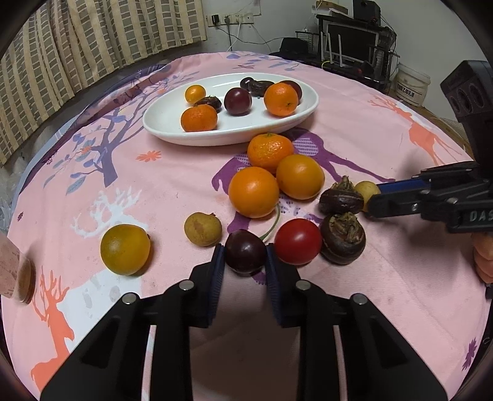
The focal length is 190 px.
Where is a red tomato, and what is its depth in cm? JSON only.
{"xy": [297, 241], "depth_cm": 10.7}
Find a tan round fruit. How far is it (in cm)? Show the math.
Pixel: (202, 229)
Endpoints: (184, 229), (222, 229)
Apparent size = 222 - 184 = 38 px
True size ≈ 2.7 cm
Distance = focal length × true size / apparent size = 190 × 2.7 / 38 = 13.5 cm
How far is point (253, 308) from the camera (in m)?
0.105
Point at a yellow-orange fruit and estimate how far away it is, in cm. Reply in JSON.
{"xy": [124, 249], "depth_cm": 10.8}
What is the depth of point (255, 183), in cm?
12.9
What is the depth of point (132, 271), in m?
0.113
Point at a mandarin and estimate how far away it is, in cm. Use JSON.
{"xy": [269, 151], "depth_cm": 15.7}
